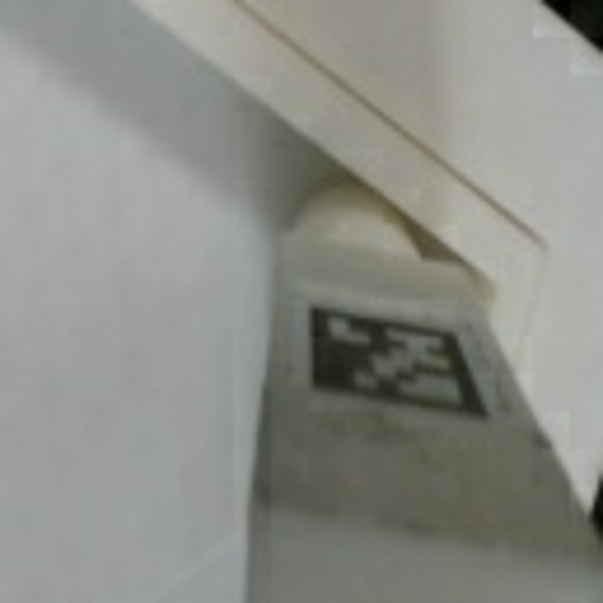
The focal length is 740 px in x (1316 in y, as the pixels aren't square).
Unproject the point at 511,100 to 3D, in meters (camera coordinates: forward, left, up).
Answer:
(0.124, -0.036, 0.019)

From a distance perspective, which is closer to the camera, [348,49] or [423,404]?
[423,404]

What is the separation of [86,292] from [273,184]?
4.0cm

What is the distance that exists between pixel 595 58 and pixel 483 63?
2.0 centimetres

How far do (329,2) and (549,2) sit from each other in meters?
0.054

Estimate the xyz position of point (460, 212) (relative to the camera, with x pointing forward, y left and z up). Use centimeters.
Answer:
(12.6, -2.8, 0.9)

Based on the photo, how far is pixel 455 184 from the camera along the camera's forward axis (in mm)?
126

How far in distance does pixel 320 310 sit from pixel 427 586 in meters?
0.041

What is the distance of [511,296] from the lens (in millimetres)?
129

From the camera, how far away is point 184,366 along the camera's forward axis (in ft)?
0.514

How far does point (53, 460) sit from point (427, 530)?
0.382 feet

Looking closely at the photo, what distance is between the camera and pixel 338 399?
0.078 meters

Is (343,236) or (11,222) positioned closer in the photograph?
(343,236)

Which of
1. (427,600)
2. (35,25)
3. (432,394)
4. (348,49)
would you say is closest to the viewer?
(427,600)

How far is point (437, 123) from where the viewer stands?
0.408 feet

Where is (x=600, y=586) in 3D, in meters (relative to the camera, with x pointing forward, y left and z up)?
(0.060, -0.025, -0.013)

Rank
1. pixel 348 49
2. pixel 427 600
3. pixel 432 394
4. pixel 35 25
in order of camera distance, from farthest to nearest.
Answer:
pixel 35 25, pixel 348 49, pixel 432 394, pixel 427 600

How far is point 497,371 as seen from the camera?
91 mm

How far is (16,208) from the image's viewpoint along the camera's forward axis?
152mm

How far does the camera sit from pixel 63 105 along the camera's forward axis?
0.150 meters

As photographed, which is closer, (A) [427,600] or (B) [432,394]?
(A) [427,600]

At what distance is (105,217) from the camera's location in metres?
0.153
